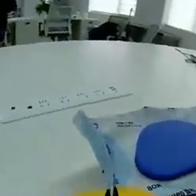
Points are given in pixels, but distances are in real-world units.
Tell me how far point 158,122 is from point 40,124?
183 mm

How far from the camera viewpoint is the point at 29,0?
4389 mm

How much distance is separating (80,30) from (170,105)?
2.891m

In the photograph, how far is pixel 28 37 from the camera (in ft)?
8.513

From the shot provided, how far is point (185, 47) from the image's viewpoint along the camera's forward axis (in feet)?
7.362

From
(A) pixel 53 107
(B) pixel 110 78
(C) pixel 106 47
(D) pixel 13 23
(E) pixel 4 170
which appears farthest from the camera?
(D) pixel 13 23

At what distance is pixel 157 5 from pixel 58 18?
5.592ft

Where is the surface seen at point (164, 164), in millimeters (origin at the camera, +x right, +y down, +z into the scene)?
(60, 60, 140)

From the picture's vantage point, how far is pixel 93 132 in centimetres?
15.6

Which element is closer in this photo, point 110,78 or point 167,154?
point 167,154

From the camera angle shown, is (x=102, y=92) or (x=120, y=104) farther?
(x=102, y=92)

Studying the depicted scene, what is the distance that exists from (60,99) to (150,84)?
25.8 centimetres

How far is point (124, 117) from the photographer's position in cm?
19.0

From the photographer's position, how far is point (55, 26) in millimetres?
2829

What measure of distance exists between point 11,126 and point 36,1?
5.558 m

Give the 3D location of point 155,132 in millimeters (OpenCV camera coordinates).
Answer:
(62, 36, 175)

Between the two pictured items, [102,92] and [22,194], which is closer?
[22,194]

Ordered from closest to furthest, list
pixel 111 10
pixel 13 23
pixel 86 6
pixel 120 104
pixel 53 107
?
pixel 53 107, pixel 120 104, pixel 13 23, pixel 111 10, pixel 86 6

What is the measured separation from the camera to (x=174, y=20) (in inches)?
93.03

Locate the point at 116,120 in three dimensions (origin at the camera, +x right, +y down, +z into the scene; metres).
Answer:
(0.020, 0.025, 0.185)

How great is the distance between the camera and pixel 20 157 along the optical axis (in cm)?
20.2

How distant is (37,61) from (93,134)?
0.460m

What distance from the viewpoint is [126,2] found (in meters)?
3.095
